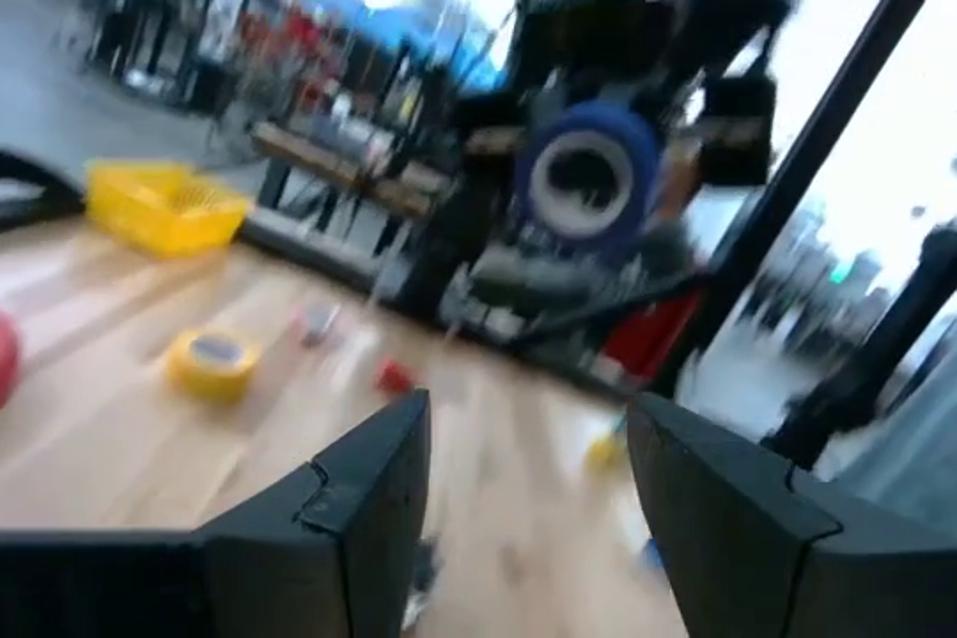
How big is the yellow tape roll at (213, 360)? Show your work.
True size ≈ 5.7 cm
Edge pixels: (171, 351), (250, 377)
Size in pixels = √((250 − 171)² + (377 − 351)²) = 83 px
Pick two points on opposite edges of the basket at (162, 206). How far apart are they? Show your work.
True size ≈ 16.5 cm
Edge pixels: (87, 206), (245, 213)
Size in pixels = √((245 − 87)² + (213 − 206)²) = 158 px
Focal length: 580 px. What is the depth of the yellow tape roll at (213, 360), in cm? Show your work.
Distance = focal length × true size / size in pixels = 580 × 5.7 / 83 = 39.8 cm
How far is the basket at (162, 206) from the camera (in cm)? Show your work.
Distance = focal length × true size / size in pixels = 580 × 16.5 / 158 = 60.6 cm
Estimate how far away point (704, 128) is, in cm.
29.8
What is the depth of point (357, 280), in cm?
75.8
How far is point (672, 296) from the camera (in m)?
0.77
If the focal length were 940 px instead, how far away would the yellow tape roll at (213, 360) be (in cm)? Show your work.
Distance = focal length × true size / size in pixels = 940 × 5.7 / 83 = 64.6 cm
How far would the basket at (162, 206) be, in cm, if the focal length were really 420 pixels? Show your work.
Distance = focal length × true size / size in pixels = 420 × 16.5 / 158 = 43.9 cm
